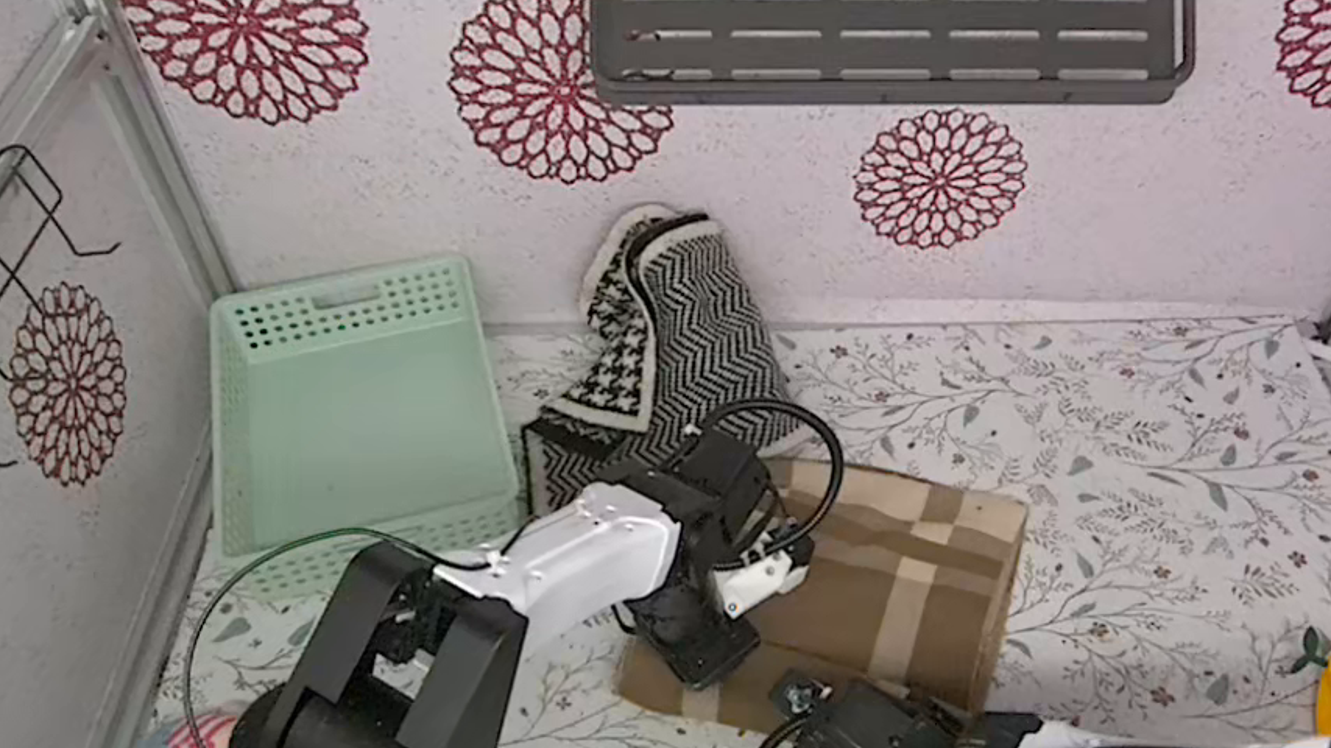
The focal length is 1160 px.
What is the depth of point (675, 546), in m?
0.713
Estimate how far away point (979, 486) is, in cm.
111.9
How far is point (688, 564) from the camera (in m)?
0.746
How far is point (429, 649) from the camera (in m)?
0.579
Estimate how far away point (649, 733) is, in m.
0.950
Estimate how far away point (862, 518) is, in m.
1.069
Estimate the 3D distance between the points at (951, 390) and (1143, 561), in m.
0.259
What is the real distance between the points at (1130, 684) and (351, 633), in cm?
67.9
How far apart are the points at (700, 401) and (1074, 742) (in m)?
0.566
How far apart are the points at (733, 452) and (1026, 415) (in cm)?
45.7
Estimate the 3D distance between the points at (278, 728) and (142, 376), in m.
0.672
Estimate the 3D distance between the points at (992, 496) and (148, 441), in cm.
79.6
